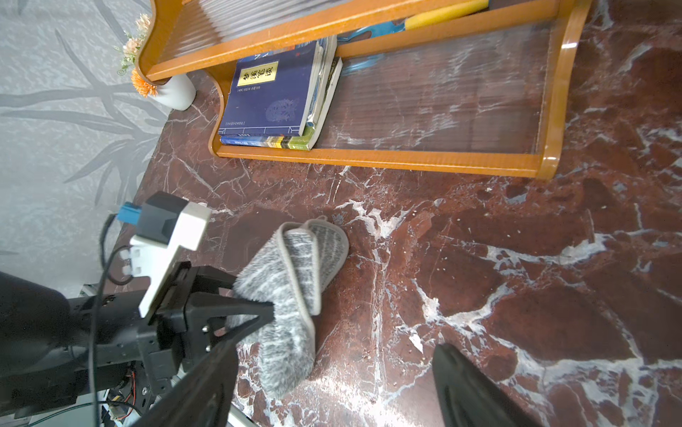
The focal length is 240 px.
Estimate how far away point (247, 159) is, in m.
0.441
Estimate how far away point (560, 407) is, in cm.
18.4
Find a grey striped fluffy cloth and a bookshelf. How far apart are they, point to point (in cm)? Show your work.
Grey striped fluffy cloth: pixel (297, 263), depth ≈ 23.7 cm
Bookshelf: pixel (455, 103), depth ≈ 28.8 cm
Difference in the image plane ≈ 25.0 cm
Depth difference = 28.8 - 23.7 = 5.1 cm
Total distance = √(difference in the image plane² + depth difference²) = √(25.0² + 5.1²) = 25.5 cm
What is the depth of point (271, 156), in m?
0.376
